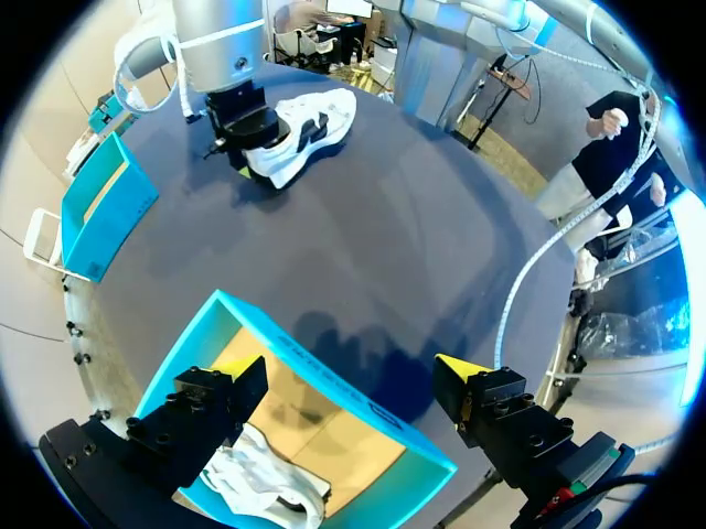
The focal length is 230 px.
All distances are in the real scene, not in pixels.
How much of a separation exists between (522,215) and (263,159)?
2.029ft

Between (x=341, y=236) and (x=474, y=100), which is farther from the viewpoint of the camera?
(x=474, y=100)

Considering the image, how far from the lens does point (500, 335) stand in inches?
15.30

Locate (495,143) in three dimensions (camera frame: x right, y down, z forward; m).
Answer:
(1.384, -1.206, 1.675)

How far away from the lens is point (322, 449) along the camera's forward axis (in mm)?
303

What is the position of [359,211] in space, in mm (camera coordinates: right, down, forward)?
(15, -113, 438)

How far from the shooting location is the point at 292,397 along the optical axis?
1.073 ft

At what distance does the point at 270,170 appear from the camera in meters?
0.371

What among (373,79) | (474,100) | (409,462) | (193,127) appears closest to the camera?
(409,462)

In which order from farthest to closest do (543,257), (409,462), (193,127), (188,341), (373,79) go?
(373,79) → (193,127) → (543,257) → (409,462) → (188,341)

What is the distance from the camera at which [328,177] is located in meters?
0.455

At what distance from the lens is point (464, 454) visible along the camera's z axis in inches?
12.24

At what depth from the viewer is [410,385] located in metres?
0.352

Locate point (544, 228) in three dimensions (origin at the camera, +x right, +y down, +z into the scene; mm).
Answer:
(544, -116, 483)

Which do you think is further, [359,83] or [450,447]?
[359,83]

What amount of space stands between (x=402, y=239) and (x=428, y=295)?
0.377ft

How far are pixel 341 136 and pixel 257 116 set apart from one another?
9.21 inches

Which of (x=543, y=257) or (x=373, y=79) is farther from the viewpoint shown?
(x=373, y=79)

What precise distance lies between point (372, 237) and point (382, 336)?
17.8 centimetres

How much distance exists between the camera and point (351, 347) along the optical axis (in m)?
0.364

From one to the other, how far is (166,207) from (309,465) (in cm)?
61.9

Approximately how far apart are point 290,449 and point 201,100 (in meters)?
1.040

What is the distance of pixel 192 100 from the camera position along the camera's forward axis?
1.782 ft
